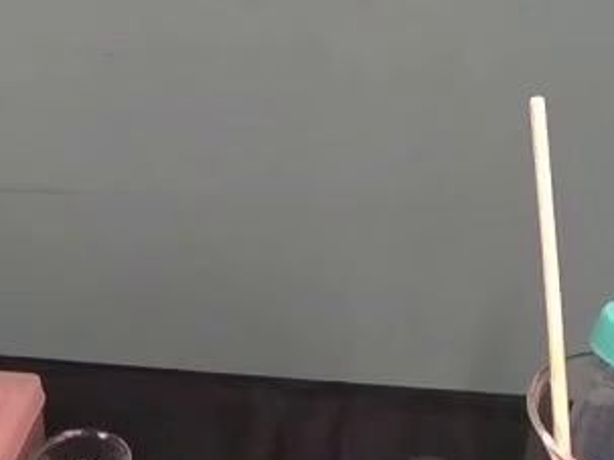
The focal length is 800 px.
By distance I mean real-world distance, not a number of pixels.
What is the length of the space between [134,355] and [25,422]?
0.45 meters

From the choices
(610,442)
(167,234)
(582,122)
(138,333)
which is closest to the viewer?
(610,442)

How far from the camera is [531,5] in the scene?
0.60 meters

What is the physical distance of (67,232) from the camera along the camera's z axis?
69.5cm

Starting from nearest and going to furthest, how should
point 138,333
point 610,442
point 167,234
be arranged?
point 610,442 → point 167,234 → point 138,333

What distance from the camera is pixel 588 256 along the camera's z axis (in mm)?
695

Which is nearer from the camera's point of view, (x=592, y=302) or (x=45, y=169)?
(x=45, y=169)

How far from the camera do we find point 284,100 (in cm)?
63.8

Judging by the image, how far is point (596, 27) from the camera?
2.008ft

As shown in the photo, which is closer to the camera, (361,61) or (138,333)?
(361,61)

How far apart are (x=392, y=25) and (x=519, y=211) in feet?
0.62

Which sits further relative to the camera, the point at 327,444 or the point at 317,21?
the point at 317,21

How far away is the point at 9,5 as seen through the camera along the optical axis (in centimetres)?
60.5

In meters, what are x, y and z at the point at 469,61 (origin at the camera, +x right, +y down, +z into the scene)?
(0.122, -0.128, 0.624)

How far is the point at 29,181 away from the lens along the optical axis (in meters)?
0.67

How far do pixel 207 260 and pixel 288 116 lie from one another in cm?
15.2

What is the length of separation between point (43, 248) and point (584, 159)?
46.3 centimetres

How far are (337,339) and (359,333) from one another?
0.02 meters

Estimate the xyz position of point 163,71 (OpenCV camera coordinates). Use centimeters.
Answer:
(-11.5, -12.7, 62.9)

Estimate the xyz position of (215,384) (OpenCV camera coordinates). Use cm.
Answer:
(-4.7, 7.9, 41.0)

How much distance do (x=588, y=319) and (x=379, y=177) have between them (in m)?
0.22

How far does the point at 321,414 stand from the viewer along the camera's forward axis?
39.5 cm

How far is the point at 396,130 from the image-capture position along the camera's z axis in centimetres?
64.9
